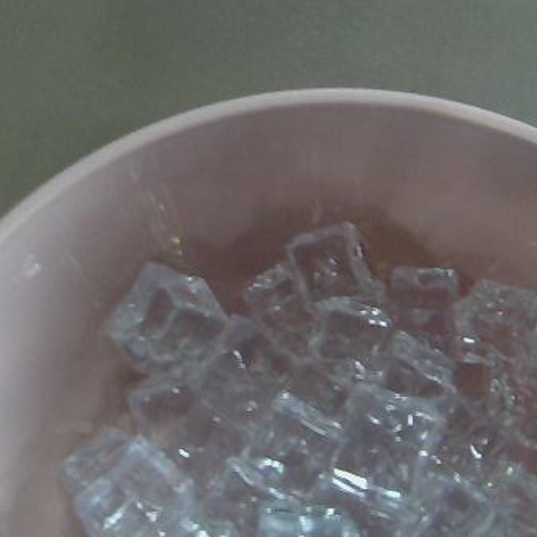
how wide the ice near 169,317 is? Looks like 2.7cm.
